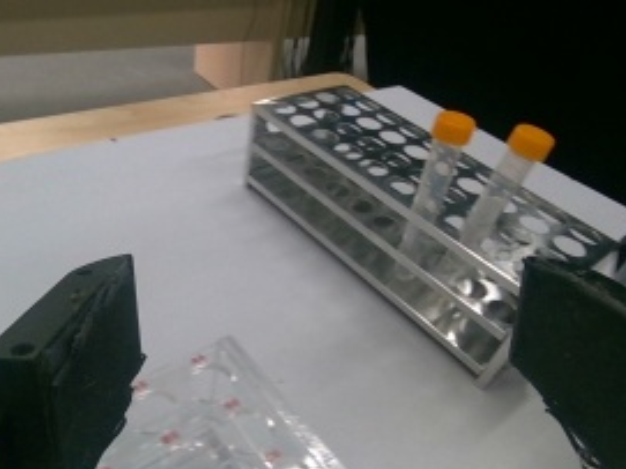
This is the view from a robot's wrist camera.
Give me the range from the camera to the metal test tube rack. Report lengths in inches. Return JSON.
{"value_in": 12.9}

